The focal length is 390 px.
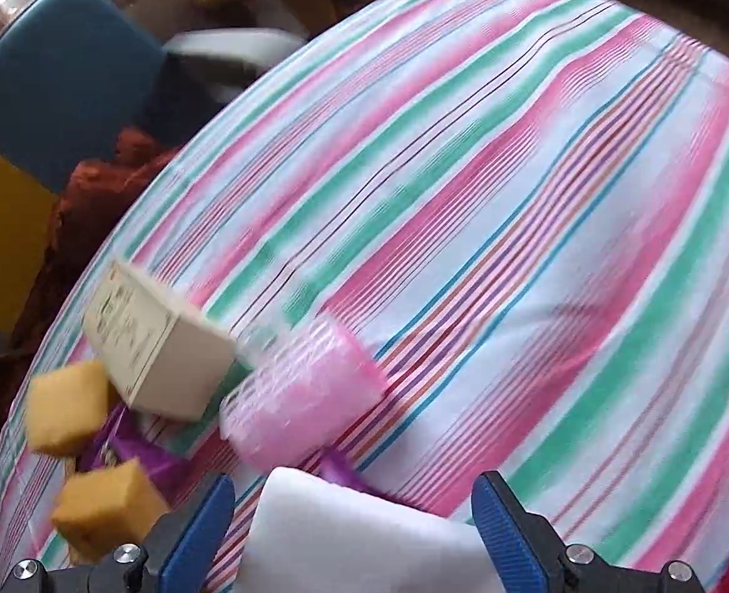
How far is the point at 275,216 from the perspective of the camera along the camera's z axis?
227mm

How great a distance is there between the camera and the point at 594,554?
6.1cm

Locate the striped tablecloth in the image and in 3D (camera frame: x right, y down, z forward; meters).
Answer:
[580,215], at (0.100, -0.042, 0.158)

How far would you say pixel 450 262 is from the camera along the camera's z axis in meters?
0.172

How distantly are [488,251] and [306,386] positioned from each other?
98 mm

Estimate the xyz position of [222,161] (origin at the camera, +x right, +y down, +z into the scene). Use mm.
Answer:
(-110, -112, 280)

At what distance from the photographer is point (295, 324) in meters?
0.188

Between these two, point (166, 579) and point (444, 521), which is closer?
point (166, 579)

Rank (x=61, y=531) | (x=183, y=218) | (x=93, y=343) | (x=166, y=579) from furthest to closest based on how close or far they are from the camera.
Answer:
1. (x=183, y=218)
2. (x=93, y=343)
3. (x=61, y=531)
4. (x=166, y=579)

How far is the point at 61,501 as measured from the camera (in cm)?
13.1

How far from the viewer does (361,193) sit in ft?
0.686

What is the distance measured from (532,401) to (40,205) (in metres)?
0.910

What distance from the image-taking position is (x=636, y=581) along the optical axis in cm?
5.1

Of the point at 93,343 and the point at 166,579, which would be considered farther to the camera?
the point at 93,343

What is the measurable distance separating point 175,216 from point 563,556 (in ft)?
1.020

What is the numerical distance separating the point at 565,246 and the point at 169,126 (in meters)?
0.819

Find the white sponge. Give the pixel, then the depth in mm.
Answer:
(380,584), 87 mm

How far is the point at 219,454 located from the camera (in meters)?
0.173

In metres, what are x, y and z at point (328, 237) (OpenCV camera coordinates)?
(-0.019, -0.032, 0.204)

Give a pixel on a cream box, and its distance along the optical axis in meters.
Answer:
(154, 346), 0.157 meters

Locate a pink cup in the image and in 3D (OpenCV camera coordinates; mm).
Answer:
(305, 396), at (-22, 37, 138)
